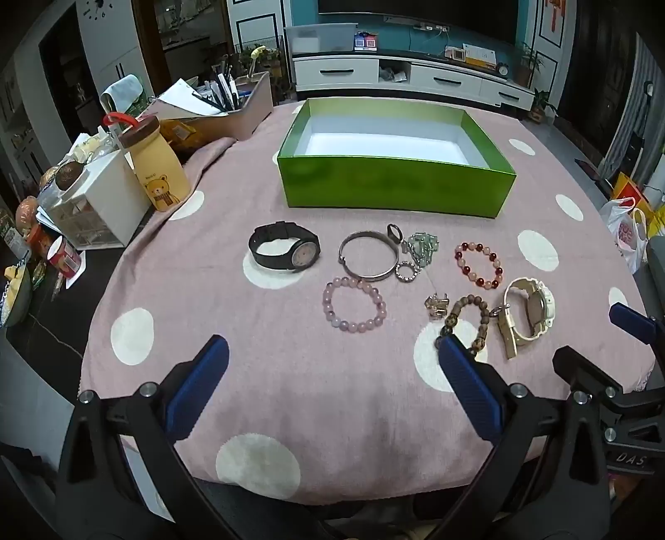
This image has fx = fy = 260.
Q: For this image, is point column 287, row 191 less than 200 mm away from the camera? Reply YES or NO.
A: NO
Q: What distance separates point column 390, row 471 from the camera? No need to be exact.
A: 142 mm
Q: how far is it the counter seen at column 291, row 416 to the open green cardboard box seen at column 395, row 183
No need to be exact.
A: 247 mm
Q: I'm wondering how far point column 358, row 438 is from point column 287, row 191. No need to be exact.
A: 260 mm
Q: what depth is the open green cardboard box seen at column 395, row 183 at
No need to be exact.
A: 263 mm
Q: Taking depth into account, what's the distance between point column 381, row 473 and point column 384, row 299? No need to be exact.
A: 154 mm
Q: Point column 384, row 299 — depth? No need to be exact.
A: 230 mm
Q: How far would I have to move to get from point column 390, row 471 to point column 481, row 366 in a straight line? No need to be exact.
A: 136 mm
